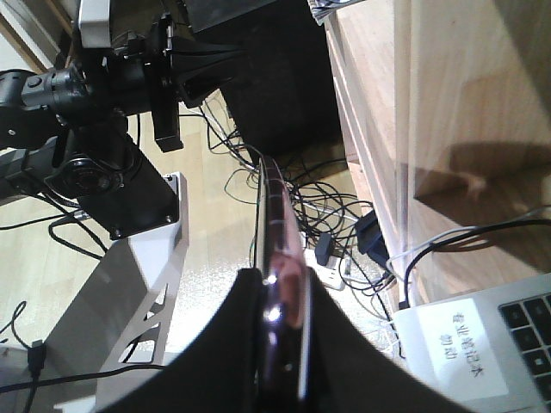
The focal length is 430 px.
Which one is closer to the lens, the point at (526, 168) or the point at (189, 355), in this image? -> The point at (189, 355).
What's the distance to the point at (455, 133) from the camera position (cm)? No need to be exact. -> Approximately 38 centimetres.
How far does the point at (292, 383) lie from the point of view of this shot (cm)? No need to be exact. -> Approximately 8 centimetres.
